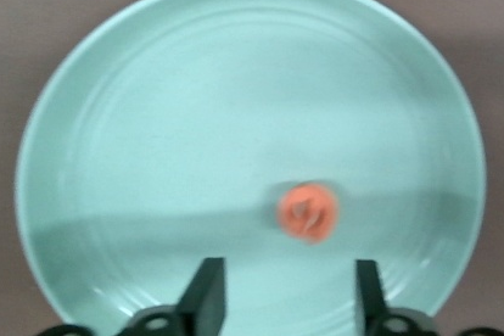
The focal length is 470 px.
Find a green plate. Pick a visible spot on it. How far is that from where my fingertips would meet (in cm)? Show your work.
Where the fingertips would meet: pixel (292, 286), depth: about 16.4 cm
Green plate: pixel (238, 88), depth: about 20.9 cm
Ahead = object depth - fingertip depth = 20.9 - 16.4 = 4.5 cm
Right of the fingertips: about -2.7 cm
Down from the fingertips: about -7.2 cm
Total distance = sqrt(ahead^2 + right^2 + down^2) = sqrt(4.5^2 + (-2.7)^2 + (-7.2)^2) = 8.9 cm
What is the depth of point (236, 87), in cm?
20.9
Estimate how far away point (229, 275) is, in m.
0.23
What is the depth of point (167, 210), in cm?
21.8
